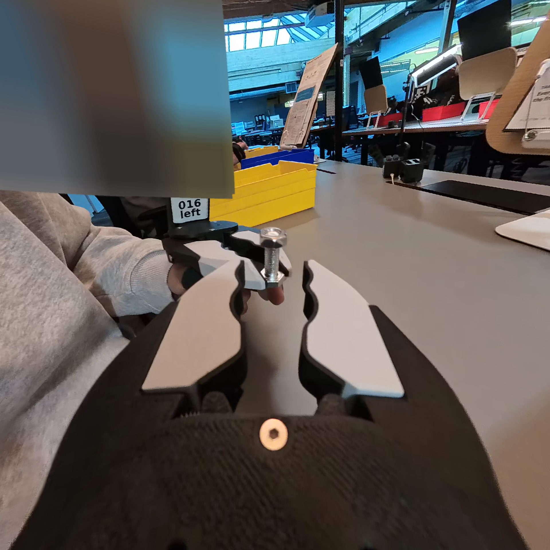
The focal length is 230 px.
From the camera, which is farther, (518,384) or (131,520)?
(518,384)

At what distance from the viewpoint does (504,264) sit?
12.08 inches

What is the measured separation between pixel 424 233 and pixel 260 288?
0.381 metres

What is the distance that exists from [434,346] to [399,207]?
1.306ft

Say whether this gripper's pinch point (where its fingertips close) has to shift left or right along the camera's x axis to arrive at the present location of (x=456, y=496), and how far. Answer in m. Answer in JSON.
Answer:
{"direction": "right", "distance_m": 0.035}

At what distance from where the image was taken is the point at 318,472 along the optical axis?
0.045 m

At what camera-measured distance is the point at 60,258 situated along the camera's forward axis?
25.7cm

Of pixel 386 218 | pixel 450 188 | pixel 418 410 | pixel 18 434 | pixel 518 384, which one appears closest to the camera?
pixel 418 410

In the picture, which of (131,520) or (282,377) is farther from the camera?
(282,377)

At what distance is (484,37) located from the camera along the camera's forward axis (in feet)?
4.413

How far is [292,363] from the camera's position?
0.234 m

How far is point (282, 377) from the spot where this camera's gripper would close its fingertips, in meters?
0.131

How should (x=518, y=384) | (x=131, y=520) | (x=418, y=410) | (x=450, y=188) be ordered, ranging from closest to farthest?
1. (x=131, y=520)
2. (x=418, y=410)
3. (x=518, y=384)
4. (x=450, y=188)

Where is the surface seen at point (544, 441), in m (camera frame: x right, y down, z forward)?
(0.179, 0.110, 0.153)

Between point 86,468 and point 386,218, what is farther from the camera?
point 386,218

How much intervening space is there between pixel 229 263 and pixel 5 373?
19.7 cm

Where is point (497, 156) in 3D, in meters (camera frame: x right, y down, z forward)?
(1.501, -0.801, 1.558)

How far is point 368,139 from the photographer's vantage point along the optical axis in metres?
2.516

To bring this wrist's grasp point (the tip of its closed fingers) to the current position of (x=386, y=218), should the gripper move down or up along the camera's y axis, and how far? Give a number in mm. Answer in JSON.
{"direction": "up", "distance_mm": 113}

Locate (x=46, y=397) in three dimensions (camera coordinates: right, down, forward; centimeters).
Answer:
(-18.7, 10.0, 18.9)

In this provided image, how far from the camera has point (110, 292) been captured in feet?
0.951

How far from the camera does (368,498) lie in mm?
42

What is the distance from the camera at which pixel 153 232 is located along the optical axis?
109.3cm

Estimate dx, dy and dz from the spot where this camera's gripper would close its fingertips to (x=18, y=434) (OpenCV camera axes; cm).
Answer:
(-17.3, 11.6, 1.1)

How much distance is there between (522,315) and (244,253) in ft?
0.949

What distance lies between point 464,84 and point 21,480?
2.485m
